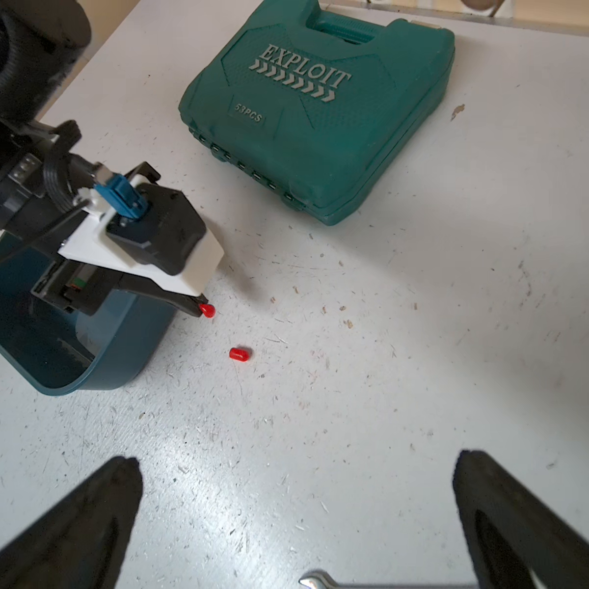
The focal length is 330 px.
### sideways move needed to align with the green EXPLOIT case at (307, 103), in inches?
right 0.5

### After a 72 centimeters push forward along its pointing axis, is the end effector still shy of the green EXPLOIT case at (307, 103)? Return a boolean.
False

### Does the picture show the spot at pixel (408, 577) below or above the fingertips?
Below

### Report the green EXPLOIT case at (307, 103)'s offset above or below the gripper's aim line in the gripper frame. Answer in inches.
up 3.7

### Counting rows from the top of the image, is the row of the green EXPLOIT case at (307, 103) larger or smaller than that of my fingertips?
Smaller

